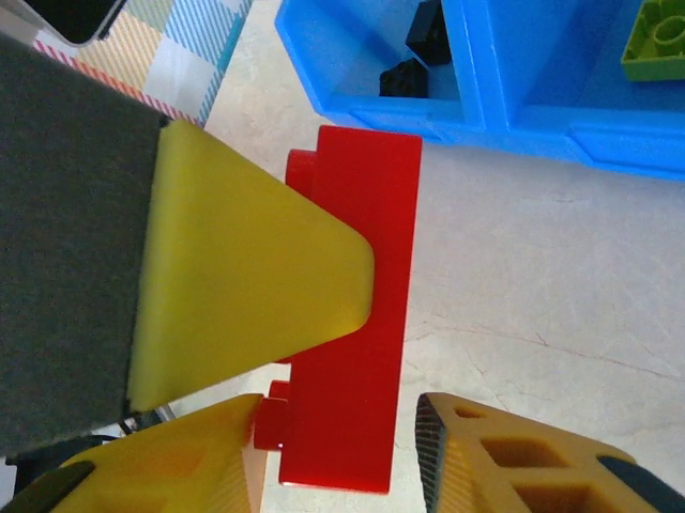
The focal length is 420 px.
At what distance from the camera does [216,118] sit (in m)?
0.576

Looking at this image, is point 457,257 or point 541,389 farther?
point 457,257

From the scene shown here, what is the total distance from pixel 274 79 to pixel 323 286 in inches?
18.96

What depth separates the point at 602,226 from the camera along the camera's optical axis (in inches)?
8.53

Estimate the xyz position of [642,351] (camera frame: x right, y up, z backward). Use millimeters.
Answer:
(142, -43, -193)

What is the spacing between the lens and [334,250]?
2.58 inches

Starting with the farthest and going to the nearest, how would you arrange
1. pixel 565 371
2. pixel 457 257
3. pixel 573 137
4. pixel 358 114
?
1. pixel 358 114
2. pixel 457 257
3. pixel 565 371
4. pixel 573 137

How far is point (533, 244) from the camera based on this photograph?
0.239m

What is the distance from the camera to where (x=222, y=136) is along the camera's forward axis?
55.3cm

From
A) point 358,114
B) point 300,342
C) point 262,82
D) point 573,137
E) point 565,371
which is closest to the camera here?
point 300,342

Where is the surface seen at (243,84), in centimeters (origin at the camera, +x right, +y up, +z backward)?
(-12.2, 22.5, -54.4)

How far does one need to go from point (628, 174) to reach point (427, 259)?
0.403 ft

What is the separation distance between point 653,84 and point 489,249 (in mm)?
116

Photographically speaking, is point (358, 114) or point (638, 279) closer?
point (638, 279)

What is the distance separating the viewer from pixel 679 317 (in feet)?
0.613

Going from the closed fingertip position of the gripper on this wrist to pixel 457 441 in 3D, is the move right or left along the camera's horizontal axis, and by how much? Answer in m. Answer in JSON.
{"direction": "right", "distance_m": 0.018}

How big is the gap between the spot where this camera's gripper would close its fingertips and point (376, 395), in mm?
20

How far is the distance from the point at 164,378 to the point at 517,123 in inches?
8.02

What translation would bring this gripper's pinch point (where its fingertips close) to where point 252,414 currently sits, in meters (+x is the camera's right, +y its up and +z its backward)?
(-0.018, 0.005, 0.013)

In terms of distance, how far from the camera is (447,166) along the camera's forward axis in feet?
0.961

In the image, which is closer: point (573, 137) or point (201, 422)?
point (201, 422)

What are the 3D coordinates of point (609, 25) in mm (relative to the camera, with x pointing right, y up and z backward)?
(151, 129, -231)

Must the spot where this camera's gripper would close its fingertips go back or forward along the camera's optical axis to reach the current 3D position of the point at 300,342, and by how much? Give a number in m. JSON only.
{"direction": "back", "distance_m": 0.032}

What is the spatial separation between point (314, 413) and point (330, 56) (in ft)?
0.943

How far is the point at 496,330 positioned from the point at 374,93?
20.4 cm

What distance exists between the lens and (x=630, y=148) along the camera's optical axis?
175 millimetres

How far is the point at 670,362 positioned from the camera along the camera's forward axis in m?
0.186
